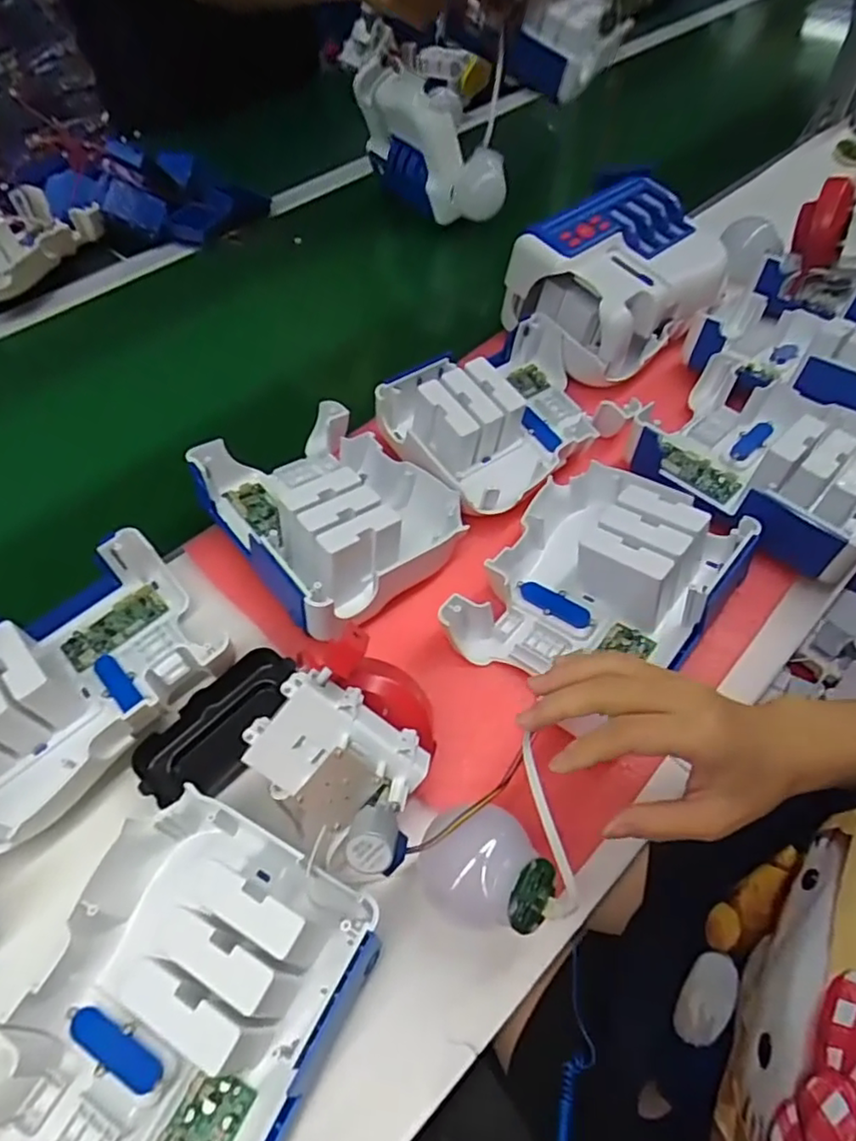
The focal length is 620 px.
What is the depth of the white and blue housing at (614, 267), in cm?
57.6
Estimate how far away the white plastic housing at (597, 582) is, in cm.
41.5
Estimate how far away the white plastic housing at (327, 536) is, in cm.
45.7
